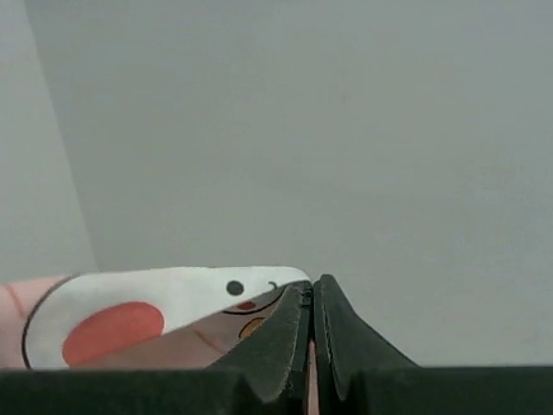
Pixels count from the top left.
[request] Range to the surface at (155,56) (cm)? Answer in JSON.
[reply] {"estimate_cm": 65.0}
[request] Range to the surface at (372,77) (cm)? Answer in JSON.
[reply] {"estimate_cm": 50.8}
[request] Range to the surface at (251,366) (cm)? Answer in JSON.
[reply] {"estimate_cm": 8.1}
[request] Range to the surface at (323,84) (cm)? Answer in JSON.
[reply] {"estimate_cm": 54.0}
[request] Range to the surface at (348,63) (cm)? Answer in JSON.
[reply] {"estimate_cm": 51.6}
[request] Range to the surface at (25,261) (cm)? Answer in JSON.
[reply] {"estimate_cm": 76.8}
